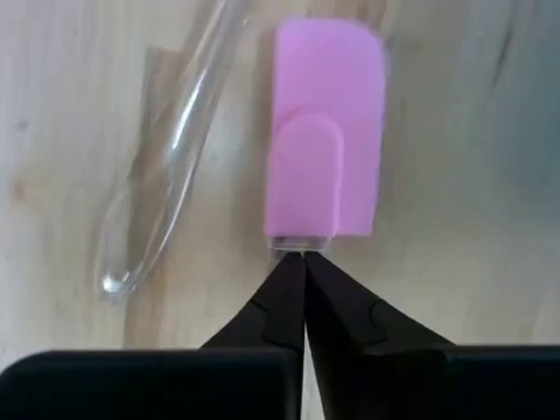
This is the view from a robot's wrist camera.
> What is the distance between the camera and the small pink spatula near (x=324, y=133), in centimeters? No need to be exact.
approx. 10 centimeters
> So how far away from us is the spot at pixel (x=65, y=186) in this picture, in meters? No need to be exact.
approx. 0.11 meters
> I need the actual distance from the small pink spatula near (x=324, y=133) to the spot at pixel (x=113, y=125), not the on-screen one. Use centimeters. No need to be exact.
approx. 6 centimeters
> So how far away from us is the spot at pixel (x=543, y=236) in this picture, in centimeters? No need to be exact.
approx. 12 centimeters
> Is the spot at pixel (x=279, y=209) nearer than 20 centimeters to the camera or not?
yes
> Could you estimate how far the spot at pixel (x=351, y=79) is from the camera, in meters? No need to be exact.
approx. 0.10 meters
